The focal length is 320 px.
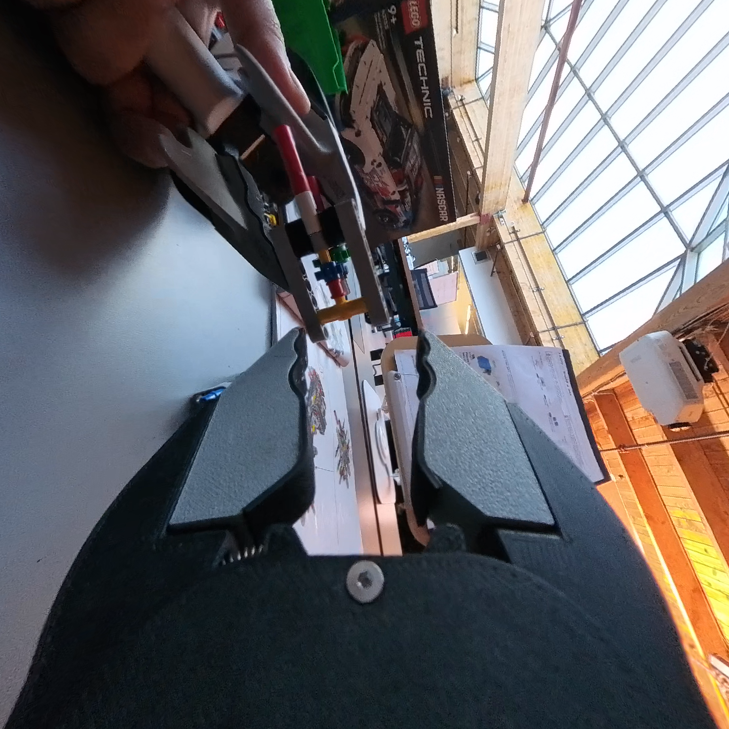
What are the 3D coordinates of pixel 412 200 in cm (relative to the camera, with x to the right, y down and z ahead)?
(10.7, -37.0, 71.5)

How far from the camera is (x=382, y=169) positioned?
0.679 m

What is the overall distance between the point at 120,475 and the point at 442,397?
132mm

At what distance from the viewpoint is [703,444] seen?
11.375 feet

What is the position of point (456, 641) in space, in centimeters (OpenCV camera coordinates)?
(1.3, 3.8, 4.4)

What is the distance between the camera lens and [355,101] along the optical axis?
0.611m

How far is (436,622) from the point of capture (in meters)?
0.046

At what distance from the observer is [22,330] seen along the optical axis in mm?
108

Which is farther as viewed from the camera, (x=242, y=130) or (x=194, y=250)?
(x=194, y=250)

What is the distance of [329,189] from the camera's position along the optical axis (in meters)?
0.150

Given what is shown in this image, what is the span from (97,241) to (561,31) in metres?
7.745

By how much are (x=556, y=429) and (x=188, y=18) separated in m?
0.717

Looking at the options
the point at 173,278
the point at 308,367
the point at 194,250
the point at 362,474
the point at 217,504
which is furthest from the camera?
the point at 362,474

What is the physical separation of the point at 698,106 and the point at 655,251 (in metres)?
1.679

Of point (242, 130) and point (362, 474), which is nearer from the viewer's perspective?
point (242, 130)

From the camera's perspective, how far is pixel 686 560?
165.48 inches

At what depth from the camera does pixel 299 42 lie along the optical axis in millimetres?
378
